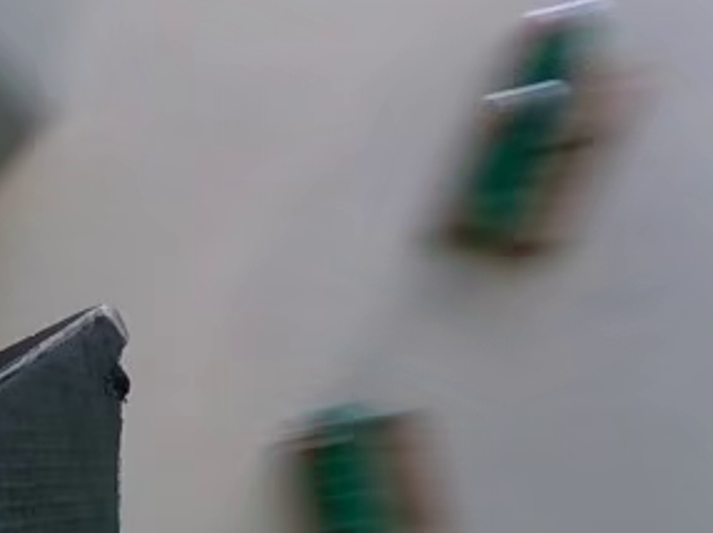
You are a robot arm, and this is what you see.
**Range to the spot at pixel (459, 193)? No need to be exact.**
20 cm.

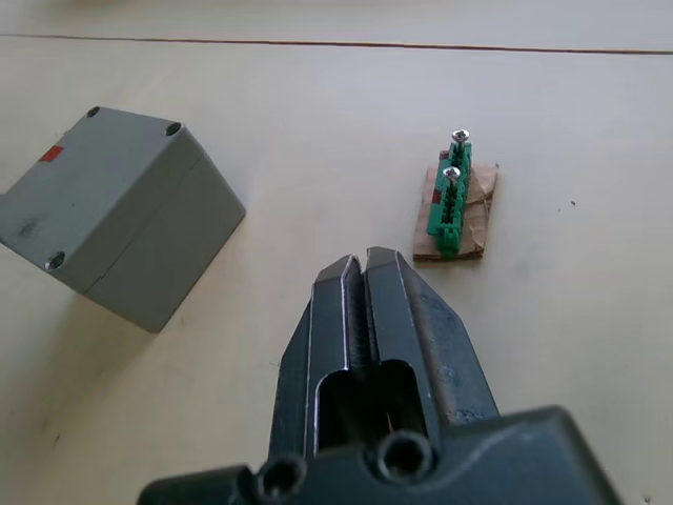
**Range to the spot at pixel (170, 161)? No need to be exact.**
16 cm.

